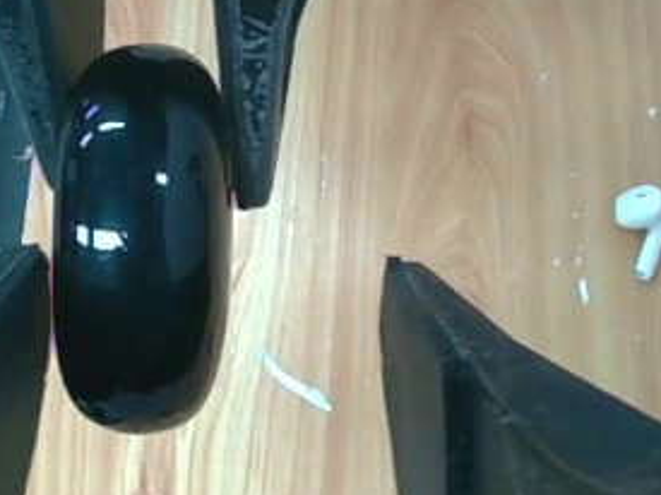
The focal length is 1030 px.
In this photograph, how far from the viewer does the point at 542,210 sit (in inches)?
14.81

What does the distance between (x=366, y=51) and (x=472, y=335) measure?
29.9 centimetres

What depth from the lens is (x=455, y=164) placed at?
384 millimetres

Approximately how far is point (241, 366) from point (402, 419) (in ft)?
0.82

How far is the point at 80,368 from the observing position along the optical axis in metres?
0.13

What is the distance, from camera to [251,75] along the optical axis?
0.437 ft

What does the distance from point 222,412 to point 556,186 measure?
145 millimetres

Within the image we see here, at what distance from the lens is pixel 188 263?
5.20 inches

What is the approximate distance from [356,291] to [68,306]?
0.25m

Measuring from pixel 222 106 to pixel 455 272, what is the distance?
244mm

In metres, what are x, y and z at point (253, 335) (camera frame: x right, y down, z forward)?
(-0.029, 0.031, 0.380)

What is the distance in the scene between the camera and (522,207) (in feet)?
1.24

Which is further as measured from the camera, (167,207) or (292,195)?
(292,195)

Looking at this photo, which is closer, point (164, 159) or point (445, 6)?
point (164, 159)

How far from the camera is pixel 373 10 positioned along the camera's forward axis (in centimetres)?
40.1

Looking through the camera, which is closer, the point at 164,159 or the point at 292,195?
the point at 164,159

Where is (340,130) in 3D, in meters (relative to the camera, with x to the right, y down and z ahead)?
(0.003, -0.045, 0.392)

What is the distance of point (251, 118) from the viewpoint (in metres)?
0.14

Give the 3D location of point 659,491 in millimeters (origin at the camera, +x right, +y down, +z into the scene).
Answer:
(20, 15, 66)

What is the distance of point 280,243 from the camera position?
38.6 cm

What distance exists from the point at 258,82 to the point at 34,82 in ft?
0.10
